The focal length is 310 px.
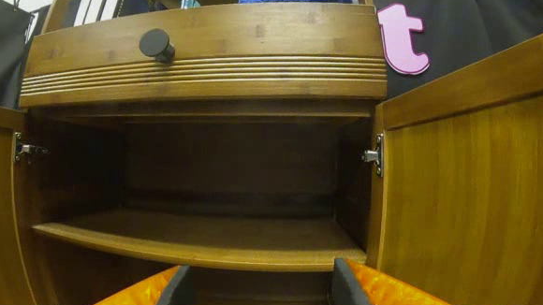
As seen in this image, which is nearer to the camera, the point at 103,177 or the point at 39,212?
the point at 39,212

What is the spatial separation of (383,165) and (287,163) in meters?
0.49

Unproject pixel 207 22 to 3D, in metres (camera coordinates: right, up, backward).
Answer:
(-0.085, 0.198, -0.364)

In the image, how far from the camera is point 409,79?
91.3 centimetres

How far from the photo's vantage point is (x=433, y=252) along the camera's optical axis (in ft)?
0.76

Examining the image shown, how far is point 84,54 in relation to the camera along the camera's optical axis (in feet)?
1.17

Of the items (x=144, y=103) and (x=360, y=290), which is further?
(x=144, y=103)

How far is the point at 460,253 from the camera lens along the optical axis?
19.2 centimetres

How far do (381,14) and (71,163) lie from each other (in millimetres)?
1114

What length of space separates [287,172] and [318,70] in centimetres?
50.7

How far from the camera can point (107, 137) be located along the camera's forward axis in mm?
711

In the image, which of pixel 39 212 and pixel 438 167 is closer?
pixel 438 167

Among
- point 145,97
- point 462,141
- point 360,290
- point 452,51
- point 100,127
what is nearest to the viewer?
point 360,290

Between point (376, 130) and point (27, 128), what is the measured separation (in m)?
0.56

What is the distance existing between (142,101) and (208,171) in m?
0.49

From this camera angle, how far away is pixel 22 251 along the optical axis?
360 millimetres

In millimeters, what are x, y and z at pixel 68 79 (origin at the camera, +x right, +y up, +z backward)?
(-296, 119, -355)

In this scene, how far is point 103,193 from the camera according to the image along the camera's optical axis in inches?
26.98

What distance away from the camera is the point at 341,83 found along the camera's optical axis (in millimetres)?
360

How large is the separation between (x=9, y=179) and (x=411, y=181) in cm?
57.9

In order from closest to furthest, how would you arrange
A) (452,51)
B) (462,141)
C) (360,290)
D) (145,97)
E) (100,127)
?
(360,290) < (462,141) < (145,97) < (100,127) < (452,51)

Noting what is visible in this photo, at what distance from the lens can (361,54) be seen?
1.192 ft

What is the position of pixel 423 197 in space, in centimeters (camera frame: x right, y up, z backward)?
(14.8, -5.1, -26.2)
